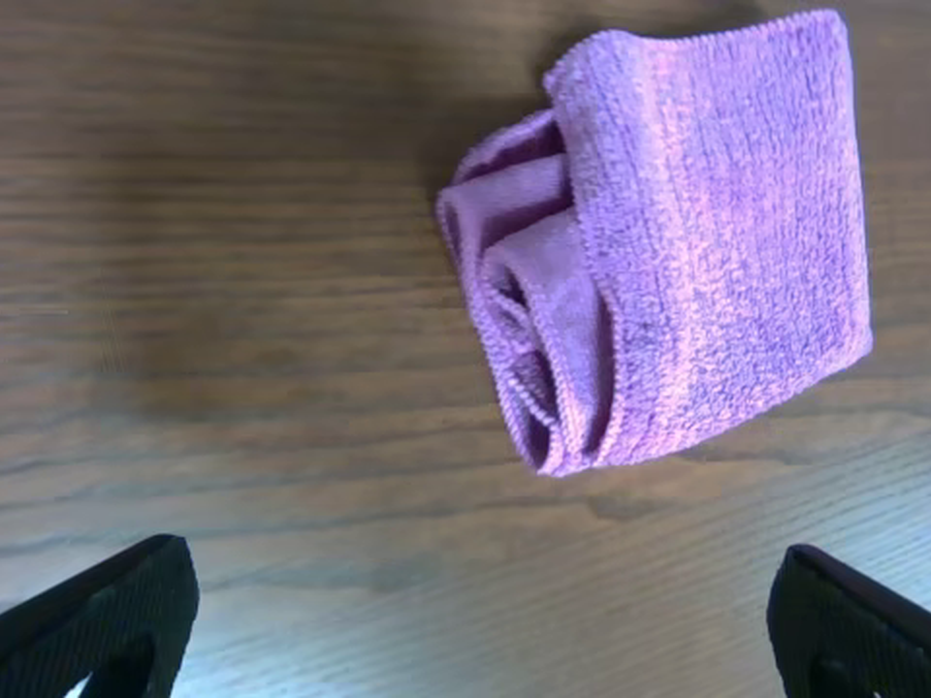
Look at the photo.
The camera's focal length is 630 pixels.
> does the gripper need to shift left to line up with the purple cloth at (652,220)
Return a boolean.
False
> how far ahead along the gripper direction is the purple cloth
0.114 metres
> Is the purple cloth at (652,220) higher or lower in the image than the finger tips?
Higher
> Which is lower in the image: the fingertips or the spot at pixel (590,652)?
The spot at pixel (590,652)
